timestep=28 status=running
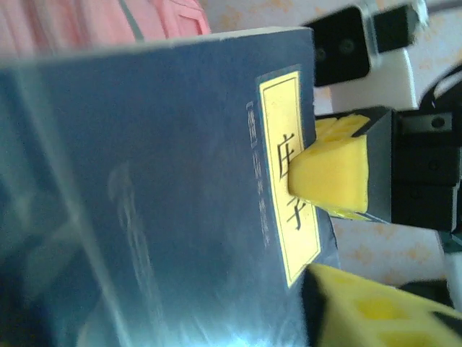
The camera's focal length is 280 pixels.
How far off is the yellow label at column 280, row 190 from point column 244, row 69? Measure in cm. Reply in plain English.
In the real scene, point column 244, row 69 and the yellow label at column 280, row 190 are separated by 5.1 cm, point to point.
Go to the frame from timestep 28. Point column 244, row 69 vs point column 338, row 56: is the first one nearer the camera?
yes
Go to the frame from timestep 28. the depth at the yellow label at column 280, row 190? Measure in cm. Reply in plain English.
From where the picture was taken, the yellow label at column 280, row 190 is about 11.8 cm away.
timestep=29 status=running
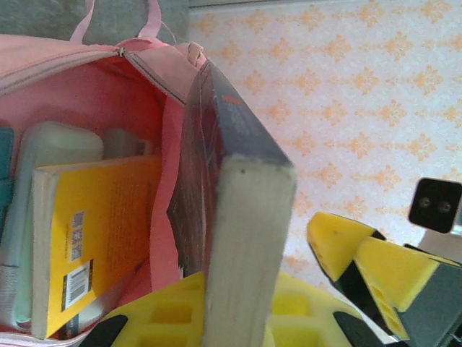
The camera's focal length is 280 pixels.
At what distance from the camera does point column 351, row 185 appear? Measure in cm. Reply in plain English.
Point column 351, row 185 lies at roughly 64.1 cm from the camera.
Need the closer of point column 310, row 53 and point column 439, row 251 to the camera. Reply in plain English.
Of point column 439, row 251 and point column 310, row 53, the one nearer the lens is point column 439, row 251.
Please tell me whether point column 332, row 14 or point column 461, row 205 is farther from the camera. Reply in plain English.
Depth comparison of point column 332, row 14 and point column 461, row 205: the farther is point column 332, row 14.
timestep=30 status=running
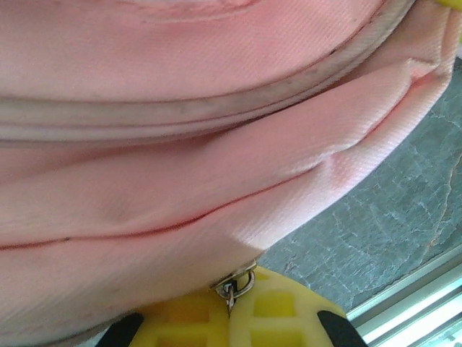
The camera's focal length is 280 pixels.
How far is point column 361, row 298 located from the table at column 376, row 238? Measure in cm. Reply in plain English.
The table at column 376, row 238 lies at a distance from point column 361, row 298 of about 5.4 cm.
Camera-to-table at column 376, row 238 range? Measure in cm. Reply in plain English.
In camera coordinates, the table at column 376, row 238 has a depth of 22.0 cm.
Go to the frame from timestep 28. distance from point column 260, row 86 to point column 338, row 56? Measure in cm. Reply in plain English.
As the crow flies, point column 260, row 86 to point column 338, row 56 is 9.9 cm.
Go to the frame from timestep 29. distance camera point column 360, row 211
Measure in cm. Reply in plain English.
Point column 360, row 211 has a depth from the camera of 64.0 cm.
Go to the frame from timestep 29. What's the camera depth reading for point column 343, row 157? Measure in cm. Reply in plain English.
Along the camera's viewing axis, point column 343, row 157 is 64.1 cm out.
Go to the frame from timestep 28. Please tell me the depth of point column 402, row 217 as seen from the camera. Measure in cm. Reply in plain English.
Looking through the camera, point column 402, row 217 is about 15.6 cm away.
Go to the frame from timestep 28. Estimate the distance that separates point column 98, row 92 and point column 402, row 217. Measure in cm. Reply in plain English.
The estimated distance from point column 402, row 217 to point column 98, row 92 is 16.2 cm.
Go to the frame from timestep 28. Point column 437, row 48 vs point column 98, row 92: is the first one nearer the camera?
no
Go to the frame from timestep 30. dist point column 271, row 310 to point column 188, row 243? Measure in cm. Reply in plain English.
Point column 188, row 243 lies at a distance from point column 271, row 310 of about 2.5 cm.
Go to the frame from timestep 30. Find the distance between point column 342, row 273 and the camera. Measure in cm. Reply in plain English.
Point column 342, row 273 appears at a camera distance of 22.1 cm.
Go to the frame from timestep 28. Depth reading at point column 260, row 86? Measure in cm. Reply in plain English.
From where the picture was taken, point column 260, row 86 is about 10.1 cm away.
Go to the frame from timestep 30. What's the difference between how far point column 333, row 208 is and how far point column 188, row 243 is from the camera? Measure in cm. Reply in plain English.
Point column 333, row 208 sits deeper in the scene than point column 188, row 243, by 14.2 cm.
